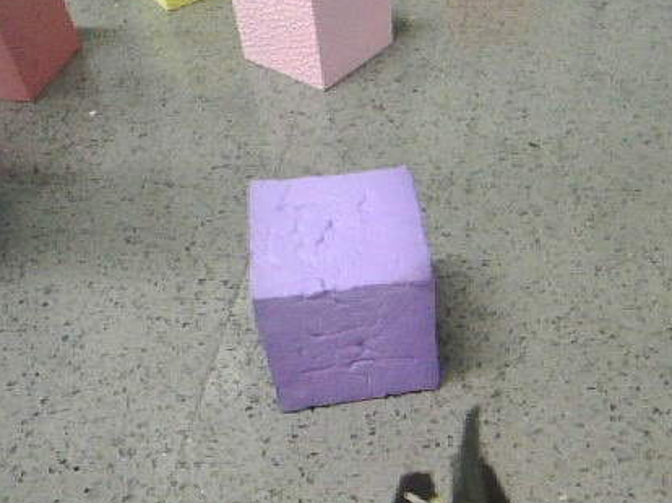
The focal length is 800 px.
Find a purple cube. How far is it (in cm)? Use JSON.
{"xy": [340, 275], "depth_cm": 25.6}
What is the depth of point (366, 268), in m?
0.257
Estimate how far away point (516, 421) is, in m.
0.286
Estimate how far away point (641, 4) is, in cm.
49.2
